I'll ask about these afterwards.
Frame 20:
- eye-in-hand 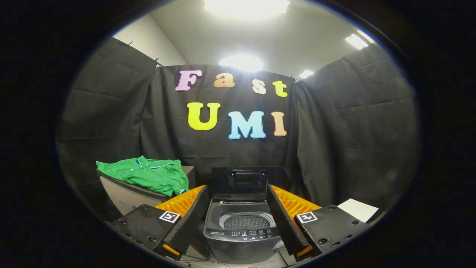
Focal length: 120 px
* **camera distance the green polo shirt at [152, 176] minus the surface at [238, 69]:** -37 inches
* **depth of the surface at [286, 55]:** 82 inches
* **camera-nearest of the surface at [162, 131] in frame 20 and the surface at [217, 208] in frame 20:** The surface at [217, 208] in frame 20
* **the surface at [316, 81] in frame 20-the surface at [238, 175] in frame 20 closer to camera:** The surface at [238, 175] in frame 20
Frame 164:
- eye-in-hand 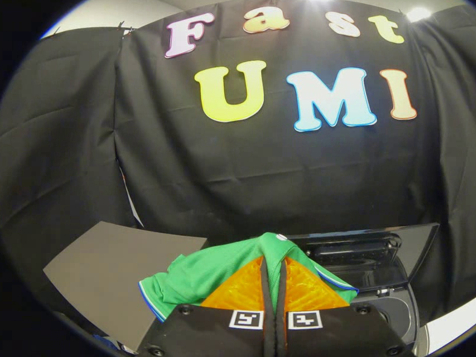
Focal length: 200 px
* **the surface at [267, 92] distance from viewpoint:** 31 inches
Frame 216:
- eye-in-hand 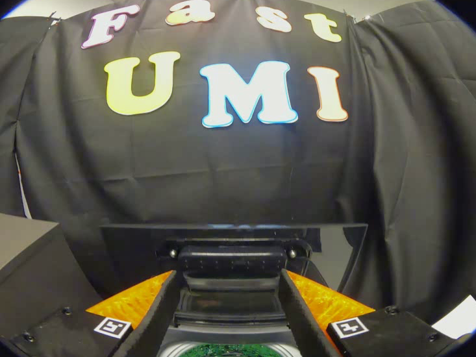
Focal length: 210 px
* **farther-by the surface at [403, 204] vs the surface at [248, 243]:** 15 inches
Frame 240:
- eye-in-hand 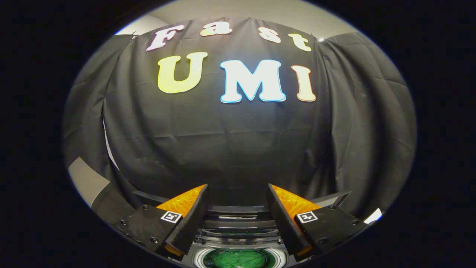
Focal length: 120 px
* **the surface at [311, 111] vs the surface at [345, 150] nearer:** The surface at [345, 150]
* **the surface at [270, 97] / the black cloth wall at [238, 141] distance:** 14 inches
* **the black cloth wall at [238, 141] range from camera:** 27 inches
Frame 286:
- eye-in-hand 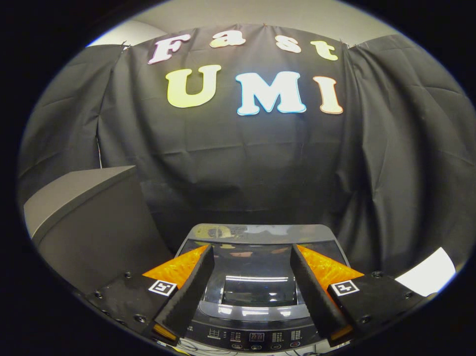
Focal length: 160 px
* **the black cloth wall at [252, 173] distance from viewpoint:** 33 inches
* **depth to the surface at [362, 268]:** 24 inches
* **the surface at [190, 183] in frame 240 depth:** 28 inches
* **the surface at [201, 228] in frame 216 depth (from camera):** 9 inches
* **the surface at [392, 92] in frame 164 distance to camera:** 24 inches
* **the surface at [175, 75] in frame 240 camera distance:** 22 inches
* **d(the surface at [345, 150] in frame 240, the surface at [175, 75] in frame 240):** 45 inches
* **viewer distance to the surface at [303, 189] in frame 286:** 34 inches
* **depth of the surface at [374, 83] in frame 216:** 29 inches
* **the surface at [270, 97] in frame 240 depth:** 25 inches
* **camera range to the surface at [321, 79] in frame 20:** 38 inches
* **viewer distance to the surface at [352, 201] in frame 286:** 33 inches
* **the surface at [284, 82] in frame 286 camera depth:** 28 inches
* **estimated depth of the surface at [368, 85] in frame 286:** 23 inches
